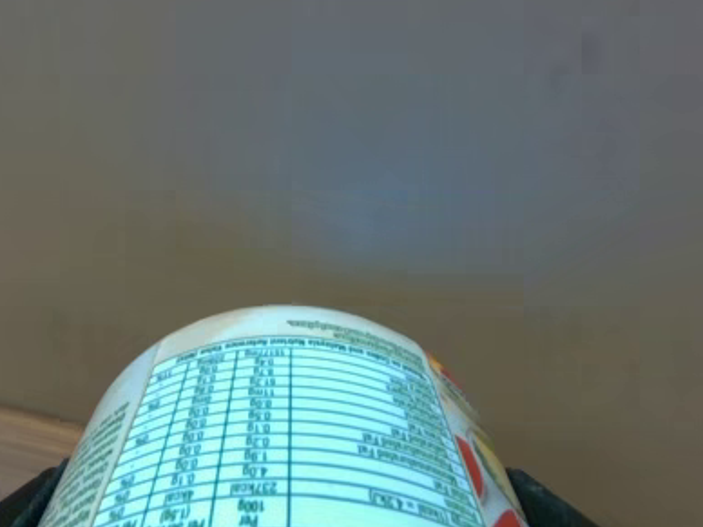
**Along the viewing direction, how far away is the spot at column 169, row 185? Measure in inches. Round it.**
8 in

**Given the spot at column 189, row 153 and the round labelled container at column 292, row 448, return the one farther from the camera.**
the spot at column 189, row 153

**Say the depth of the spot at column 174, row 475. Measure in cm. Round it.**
6 cm

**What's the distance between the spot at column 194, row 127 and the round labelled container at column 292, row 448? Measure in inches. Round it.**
6 in

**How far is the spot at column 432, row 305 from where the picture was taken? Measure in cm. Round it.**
22 cm

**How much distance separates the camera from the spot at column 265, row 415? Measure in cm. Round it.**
7 cm

